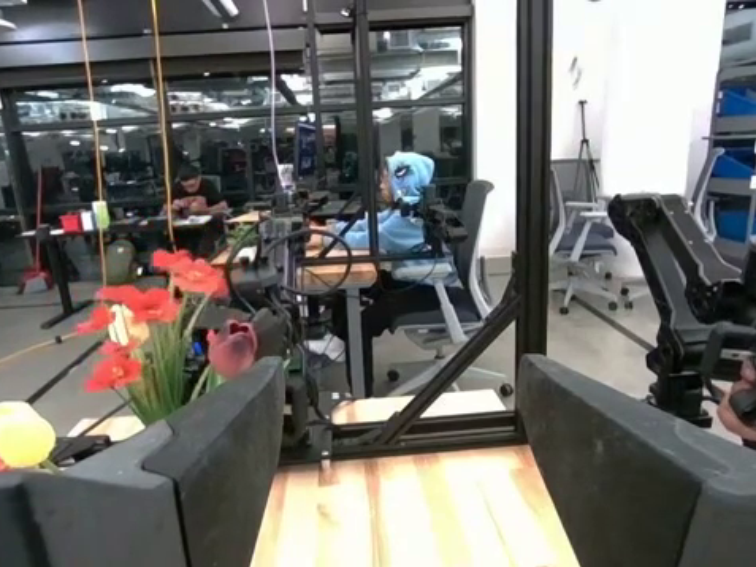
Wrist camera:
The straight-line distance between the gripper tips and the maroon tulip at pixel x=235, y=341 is 31.4 cm.
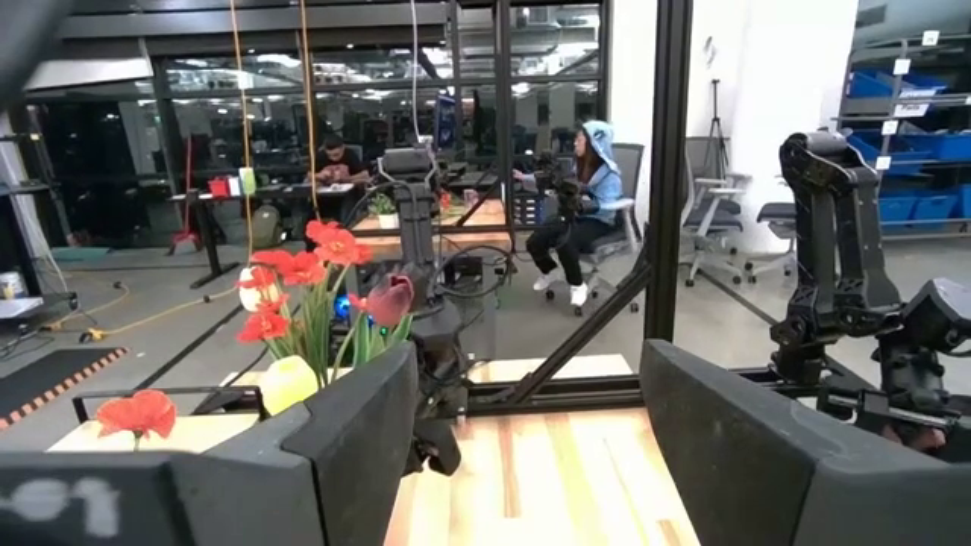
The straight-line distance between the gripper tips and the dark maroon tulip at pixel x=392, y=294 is 31.5 cm.
